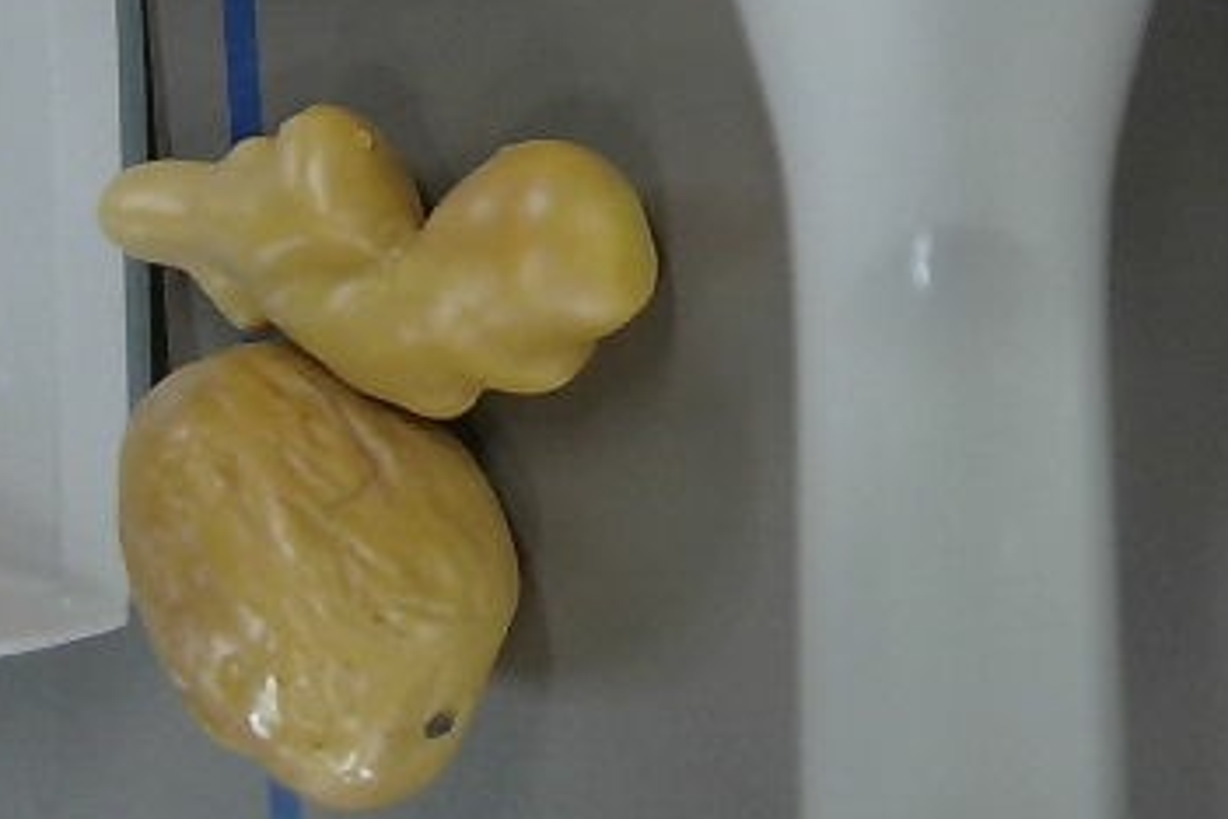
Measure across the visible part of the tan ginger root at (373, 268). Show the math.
Actual size ≈ 4.4 cm
Edge pixels: (355, 387), (391, 155)
Size in the image = √((391 - 355)² + (387 - 155)²) = 235 px
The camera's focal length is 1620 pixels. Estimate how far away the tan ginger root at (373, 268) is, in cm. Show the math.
Distance = focal length · actual size / size in the image = 1620 · 4.4 / 235 = 30.3 cm
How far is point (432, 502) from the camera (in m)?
0.296
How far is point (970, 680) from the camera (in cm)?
12.3
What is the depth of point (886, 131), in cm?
13.3
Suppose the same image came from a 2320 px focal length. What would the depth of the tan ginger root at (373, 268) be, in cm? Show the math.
Distance = focal length · actual size / size in the image = 2320 · 4.4 / 235 = 43.4 cm
